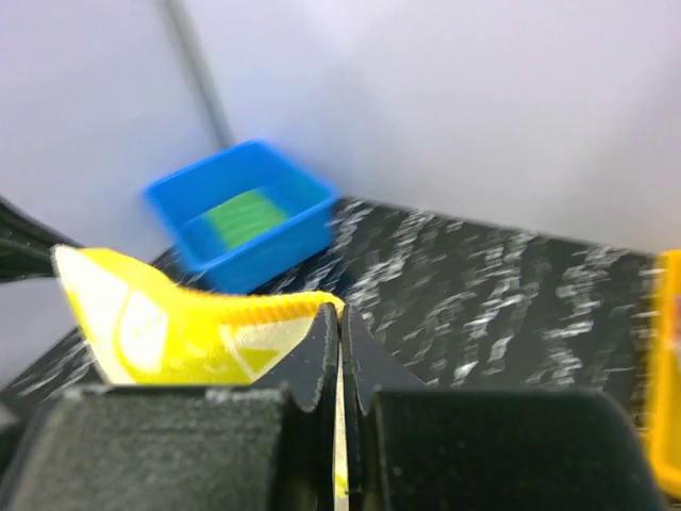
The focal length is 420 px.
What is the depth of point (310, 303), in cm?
16.4
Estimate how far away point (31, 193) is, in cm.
75.6
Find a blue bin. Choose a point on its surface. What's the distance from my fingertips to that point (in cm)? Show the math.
Where the fingertips would meet: pixel (339, 314), depth ~ 14.9 cm
Blue bin: pixel (251, 165), depth ~ 103.7 cm
Ahead = object depth - fingertip depth = 103.7 - 14.9 = 88.8 cm
Right of the fingertips ~ -23.0 cm
Down from the fingertips ~ -25.5 cm
Total distance = sqrt(ahead**2 + right**2 + down**2) = sqrt(88.8**2 + (-23.0)**2 + (-25.5)**2) = 95.2 cm
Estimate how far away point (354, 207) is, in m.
0.959
